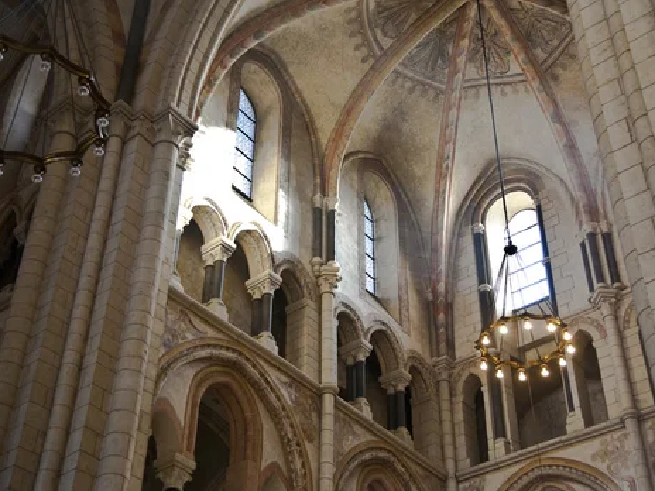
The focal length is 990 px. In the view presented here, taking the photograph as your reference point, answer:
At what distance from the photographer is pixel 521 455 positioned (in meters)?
17.1

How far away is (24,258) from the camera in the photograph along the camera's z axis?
40.2 feet

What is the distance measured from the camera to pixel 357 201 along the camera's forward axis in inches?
786

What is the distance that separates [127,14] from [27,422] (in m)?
6.99

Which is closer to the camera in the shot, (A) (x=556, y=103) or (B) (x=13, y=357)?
(B) (x=13, y=357)

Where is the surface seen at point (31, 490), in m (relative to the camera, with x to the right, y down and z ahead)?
(-3.03, 2.51, 10.23)

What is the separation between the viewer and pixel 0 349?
1138cm

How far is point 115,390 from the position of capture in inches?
428

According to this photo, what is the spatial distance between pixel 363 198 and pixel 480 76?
3.43 m

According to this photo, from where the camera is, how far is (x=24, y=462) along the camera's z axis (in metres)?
10.4

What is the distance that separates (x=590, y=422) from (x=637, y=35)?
35.4ft

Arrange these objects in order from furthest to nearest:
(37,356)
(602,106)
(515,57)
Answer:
(515,57)
(37,356)
(602,106)

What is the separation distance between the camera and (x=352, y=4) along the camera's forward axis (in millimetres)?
18518

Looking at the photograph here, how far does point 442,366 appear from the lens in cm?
1905

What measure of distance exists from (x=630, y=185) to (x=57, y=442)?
6464 mm

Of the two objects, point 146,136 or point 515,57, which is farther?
point 515,57

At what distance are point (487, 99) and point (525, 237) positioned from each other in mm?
2939

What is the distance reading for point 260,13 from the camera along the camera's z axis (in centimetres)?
1654

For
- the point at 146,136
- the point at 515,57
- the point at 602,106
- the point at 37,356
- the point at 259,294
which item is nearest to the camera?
the point at 602,106

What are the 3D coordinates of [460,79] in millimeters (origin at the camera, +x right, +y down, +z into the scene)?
(2652, -3297, 19714)

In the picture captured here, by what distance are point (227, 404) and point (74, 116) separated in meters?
4.60

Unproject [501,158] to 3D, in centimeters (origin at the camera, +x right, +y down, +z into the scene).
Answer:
(365, -182, 2074)
